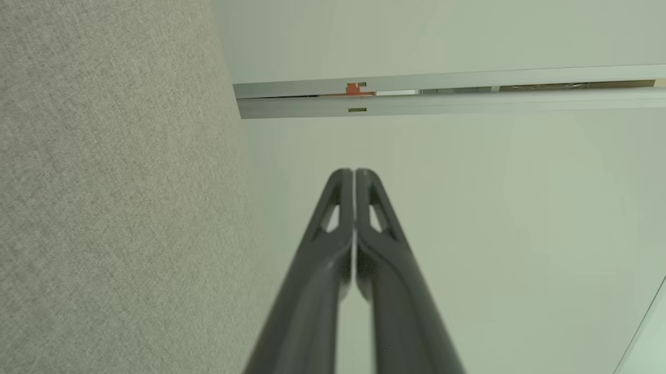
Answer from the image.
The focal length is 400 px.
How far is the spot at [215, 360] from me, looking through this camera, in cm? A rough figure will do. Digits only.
35
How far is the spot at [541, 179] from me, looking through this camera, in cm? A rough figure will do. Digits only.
78
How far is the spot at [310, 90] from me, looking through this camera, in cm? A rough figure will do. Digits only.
73
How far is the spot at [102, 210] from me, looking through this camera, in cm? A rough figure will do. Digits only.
21
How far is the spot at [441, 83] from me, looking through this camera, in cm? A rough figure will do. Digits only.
68
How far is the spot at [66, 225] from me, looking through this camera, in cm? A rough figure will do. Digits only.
19
